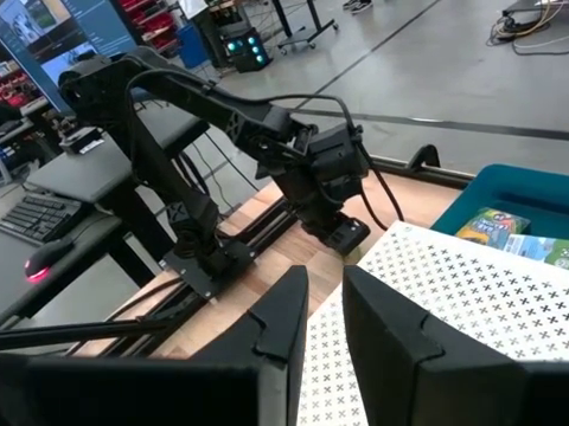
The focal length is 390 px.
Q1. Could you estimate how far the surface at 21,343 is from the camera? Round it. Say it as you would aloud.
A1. fifty-three centimetres

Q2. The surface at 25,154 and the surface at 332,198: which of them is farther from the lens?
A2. the surface at 25,154

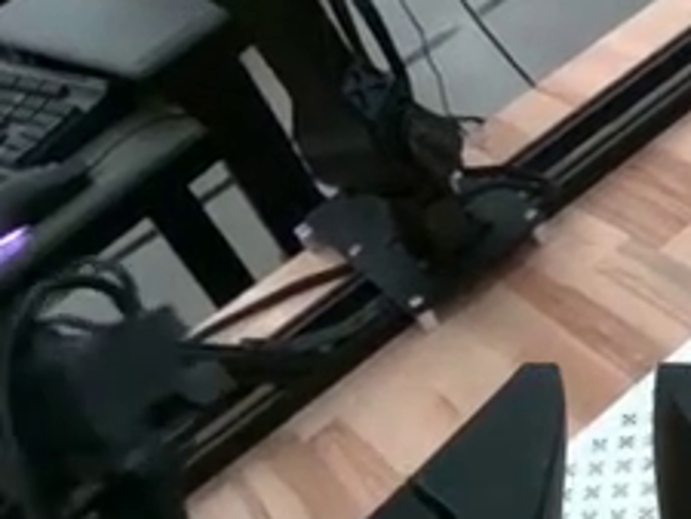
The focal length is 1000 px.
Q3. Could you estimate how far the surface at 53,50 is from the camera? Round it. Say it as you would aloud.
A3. one hundred twenty-six centimetres

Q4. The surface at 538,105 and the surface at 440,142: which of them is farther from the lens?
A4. the surface at 538,105

